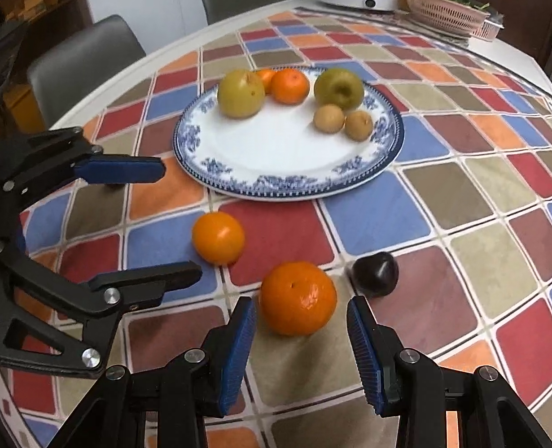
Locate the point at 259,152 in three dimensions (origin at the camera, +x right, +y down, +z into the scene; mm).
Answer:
(-15, -61, 232)

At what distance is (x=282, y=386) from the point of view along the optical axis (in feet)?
0.434

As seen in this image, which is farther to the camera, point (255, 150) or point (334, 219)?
point (255, 150)

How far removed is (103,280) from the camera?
0.327 ft

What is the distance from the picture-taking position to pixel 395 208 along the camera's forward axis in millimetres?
192

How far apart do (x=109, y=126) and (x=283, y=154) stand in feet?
0.816

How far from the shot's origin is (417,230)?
18.0cm

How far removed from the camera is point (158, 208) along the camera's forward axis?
0.210 m

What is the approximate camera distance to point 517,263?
0.509 ft

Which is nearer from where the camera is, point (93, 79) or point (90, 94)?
point (90, 94)

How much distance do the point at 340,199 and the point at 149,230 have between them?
5.79 inches

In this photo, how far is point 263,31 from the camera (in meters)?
0.458

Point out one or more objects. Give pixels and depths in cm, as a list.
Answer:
- plate (288, 154): 22.8 cm
- large orange (298, 297): 12.8 cm

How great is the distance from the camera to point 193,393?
0.065 meters

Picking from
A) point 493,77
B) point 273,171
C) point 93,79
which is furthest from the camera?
point 93,79

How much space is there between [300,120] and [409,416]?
255 mm

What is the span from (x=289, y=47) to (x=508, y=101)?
0.379m

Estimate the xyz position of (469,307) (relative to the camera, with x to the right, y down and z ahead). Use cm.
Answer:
(12.6, 5.5, 14.4)
